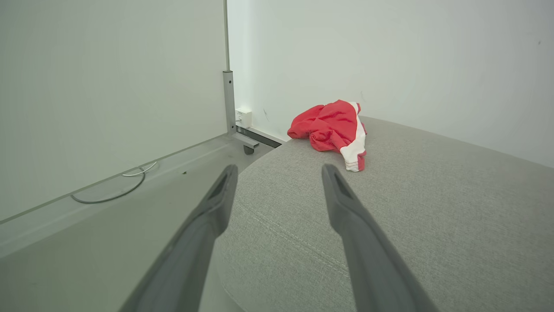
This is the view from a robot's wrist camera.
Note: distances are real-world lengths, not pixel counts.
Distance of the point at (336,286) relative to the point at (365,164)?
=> That's roughly 21.0 cm.
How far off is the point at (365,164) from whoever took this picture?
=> 36.6 cm.
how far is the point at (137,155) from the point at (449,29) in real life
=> It's about 106.0 cm.
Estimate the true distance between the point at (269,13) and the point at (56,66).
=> Close to 75.1 cm.
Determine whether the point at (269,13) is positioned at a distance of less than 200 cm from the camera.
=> Yes.
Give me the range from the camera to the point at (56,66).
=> I'd estimate 49.0 cm.
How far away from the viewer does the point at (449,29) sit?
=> About 56.4 cm from the camera.
